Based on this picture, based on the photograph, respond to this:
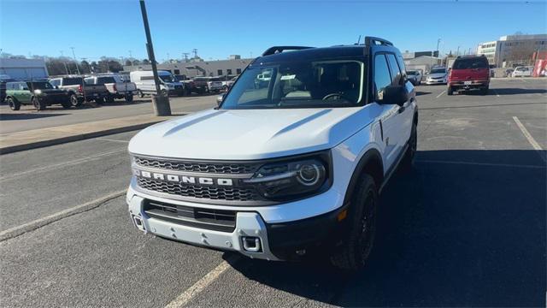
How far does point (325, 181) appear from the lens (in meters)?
2.32

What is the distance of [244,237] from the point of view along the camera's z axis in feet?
7.39

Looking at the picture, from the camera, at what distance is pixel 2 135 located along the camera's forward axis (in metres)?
11.7

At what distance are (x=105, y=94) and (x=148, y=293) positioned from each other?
27.0 meters

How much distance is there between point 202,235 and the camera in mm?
2377

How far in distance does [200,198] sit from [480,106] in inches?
584

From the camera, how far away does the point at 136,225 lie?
2.83 meters

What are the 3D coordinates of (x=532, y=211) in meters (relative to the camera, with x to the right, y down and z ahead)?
(2.99, 0.66, 3.92)

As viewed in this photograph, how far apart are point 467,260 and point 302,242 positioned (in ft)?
5.81

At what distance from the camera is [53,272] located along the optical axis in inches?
125

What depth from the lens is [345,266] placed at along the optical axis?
8.63 ft

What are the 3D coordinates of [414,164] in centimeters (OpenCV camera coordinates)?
(253, 19, 613)

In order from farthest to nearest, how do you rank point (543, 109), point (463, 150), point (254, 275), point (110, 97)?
point (110, 97), point (543, 109), point (463, 150), point (254, 275)

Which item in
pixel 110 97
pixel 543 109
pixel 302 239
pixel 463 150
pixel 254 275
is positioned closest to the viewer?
pixel 302 239

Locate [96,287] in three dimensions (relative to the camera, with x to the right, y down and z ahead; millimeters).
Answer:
(-1513, 1141, 2902)

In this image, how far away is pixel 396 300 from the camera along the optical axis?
2.55 meters

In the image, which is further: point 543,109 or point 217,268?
point 543,109

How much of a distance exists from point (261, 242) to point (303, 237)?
0.28 m

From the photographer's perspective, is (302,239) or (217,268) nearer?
(302,239)

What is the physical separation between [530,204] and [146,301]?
4.39m

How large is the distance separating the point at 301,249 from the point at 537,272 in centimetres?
206

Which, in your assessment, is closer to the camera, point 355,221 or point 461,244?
point 355,221

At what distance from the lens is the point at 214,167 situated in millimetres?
2334
